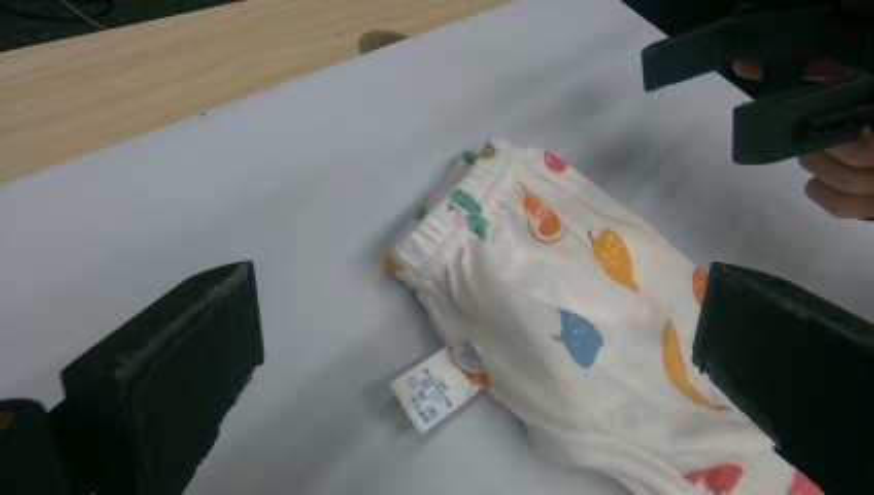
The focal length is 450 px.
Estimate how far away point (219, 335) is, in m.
0.072
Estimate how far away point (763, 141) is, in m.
0.158
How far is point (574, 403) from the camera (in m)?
0.163
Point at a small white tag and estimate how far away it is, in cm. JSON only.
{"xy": [431, 388], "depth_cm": 16.1}
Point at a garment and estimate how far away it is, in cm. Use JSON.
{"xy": [557, 287], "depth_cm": 18.9}
